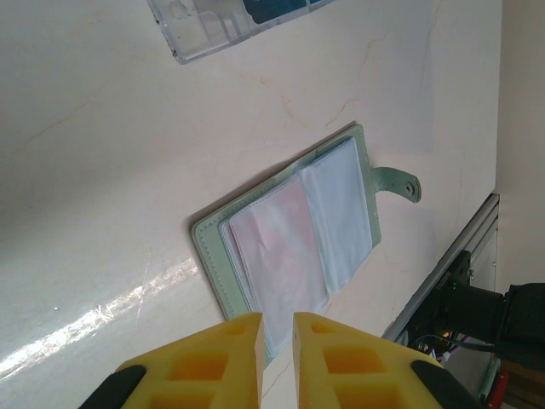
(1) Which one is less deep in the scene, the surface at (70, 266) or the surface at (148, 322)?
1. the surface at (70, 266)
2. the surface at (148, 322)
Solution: 1.
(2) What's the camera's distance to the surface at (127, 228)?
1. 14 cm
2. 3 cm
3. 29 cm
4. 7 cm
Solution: 1.
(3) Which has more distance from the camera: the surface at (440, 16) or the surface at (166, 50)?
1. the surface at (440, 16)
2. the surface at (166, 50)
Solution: 1.
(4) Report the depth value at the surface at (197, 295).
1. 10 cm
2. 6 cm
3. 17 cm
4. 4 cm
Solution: 3.
